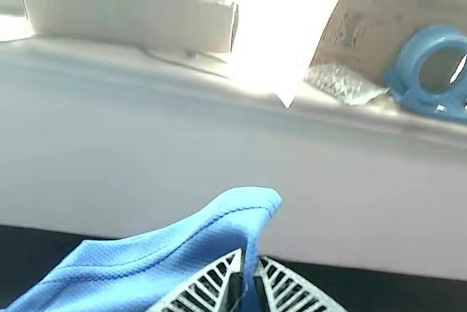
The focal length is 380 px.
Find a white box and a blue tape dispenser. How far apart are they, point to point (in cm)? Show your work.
White box: at (127, 20), depth ≈ 37.3 cm
Blue tape dispenser: at (458, 76), depth ≈ 49.0 cm
Gap in the image plane ≈ 38.1 cm
Depth gap = 49.0 - 37.3 = 11.7 cm
Straight-line distance = sqrt(gap in the image plane^2 + depth gap^2) = sqrt(38.1^2 + 11.7^2) = 39.9 cm
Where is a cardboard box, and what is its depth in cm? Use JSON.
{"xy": [395, 29], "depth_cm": 47.0}
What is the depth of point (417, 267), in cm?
60.3
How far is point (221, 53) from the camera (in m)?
0.413
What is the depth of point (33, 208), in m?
0.486
